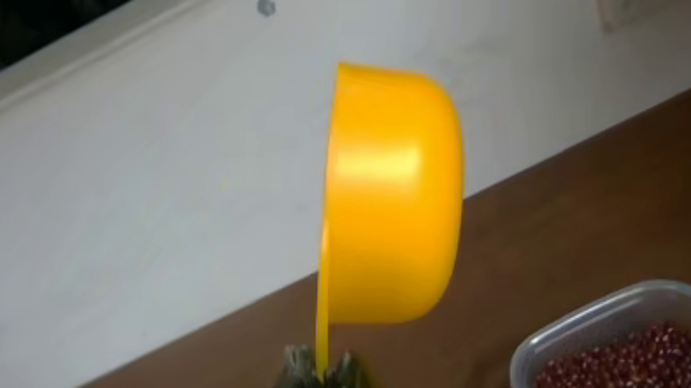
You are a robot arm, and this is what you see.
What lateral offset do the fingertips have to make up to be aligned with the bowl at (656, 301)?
right: 25.1 centimetres

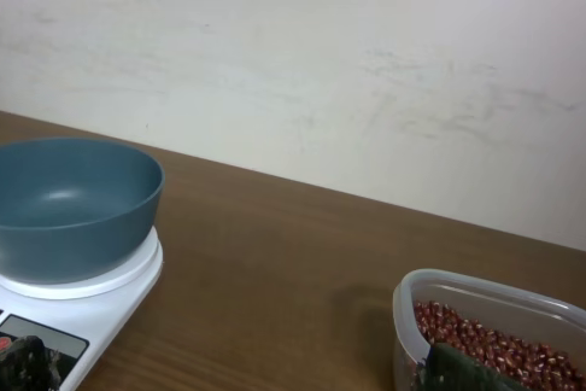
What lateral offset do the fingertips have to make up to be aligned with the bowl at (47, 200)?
left: 18.9 centimetres

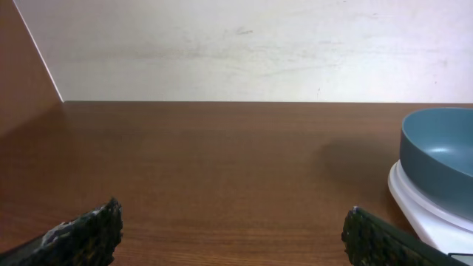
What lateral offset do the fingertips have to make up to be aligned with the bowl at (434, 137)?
right: 27.4 centimetres

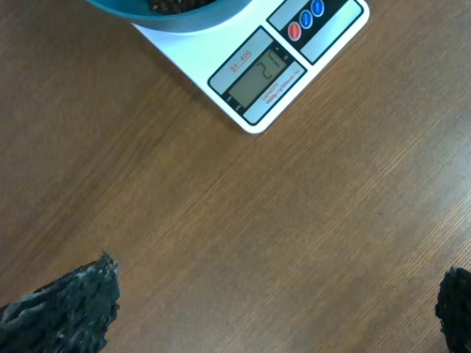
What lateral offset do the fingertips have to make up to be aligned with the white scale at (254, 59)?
left: 2.5 centimetres

